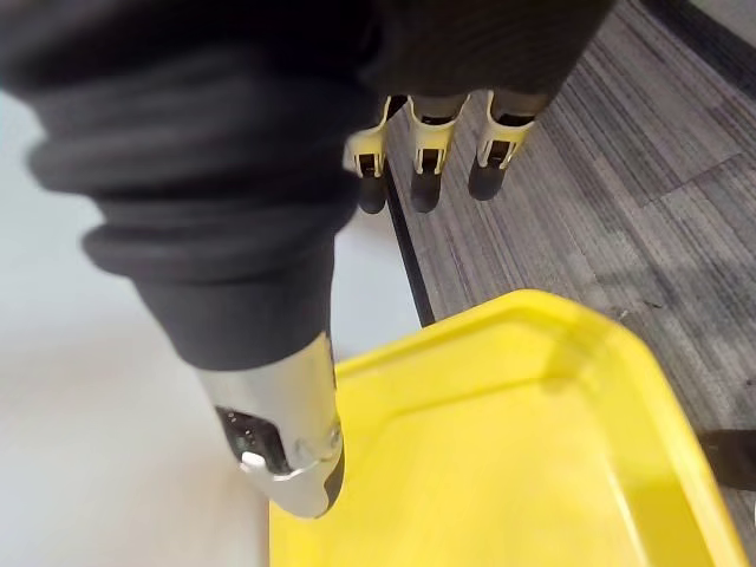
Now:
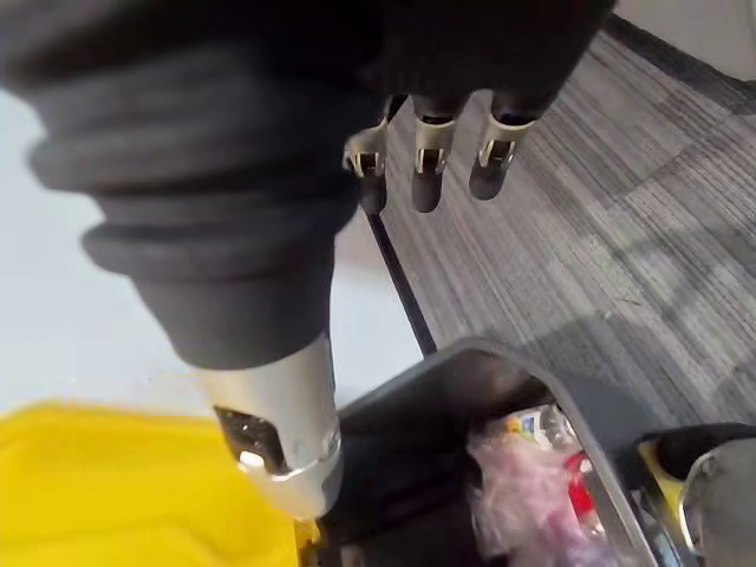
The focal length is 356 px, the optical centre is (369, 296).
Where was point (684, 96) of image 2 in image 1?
[739, 104]
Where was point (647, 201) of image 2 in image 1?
[685, 205]
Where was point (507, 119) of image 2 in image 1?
on the gripper
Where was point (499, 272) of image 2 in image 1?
[515, 257]
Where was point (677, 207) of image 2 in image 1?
[714, 214]
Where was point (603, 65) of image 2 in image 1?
[659, 61]
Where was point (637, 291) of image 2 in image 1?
[659, 294]
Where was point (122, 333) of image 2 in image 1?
hidden
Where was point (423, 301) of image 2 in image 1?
[429, 278]
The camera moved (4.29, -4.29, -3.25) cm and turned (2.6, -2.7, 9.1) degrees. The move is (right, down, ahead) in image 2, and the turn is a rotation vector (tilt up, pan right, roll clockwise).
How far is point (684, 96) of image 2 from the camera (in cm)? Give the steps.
Same point in image 1: (739, 104)
Lens distortion: too large to triangulate
Depth ≈ 53.9 cm
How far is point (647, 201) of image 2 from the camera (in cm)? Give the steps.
Same point in image 1: (685, 205)
Lens distortion: small
Without the rotation = (685, 205) rotated by (-2.6, 2.7, -9.1) degrees = (693, 167)
Shift in x = 693 − 647 = 46 px
Pixels from centre = 693 − 369 = 324 px
Depth = (focal length × move right − pixels from centre × move ahead) / shift = (356 × 4.29 − 324 × (-3.25)) / 46 = (1527.24 − (-1053)) / 46 = 2580.24 / 46 = 56.1 cm
